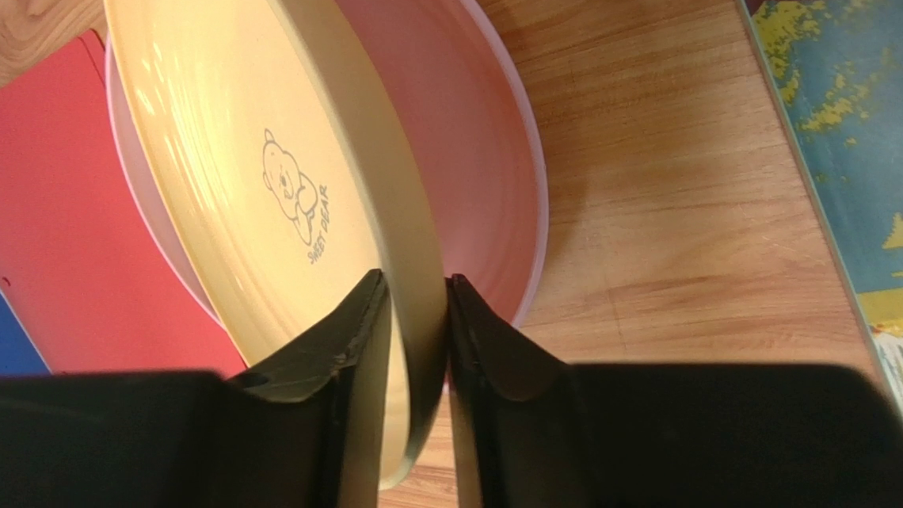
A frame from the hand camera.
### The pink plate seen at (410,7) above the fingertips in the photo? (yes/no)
Yes.

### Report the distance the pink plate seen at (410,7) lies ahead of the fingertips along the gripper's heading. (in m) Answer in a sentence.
For the fingertips to be even with the pink plate seen at (410,7), the arm must advance 0.076 m.

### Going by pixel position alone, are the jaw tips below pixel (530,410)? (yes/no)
No.

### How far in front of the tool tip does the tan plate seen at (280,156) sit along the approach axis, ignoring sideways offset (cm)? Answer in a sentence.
Only counting the approach direction, the tan plate seen at (280,156) is forward of the fingertip plane by 4.7 cm.

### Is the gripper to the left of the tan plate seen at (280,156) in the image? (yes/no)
No.

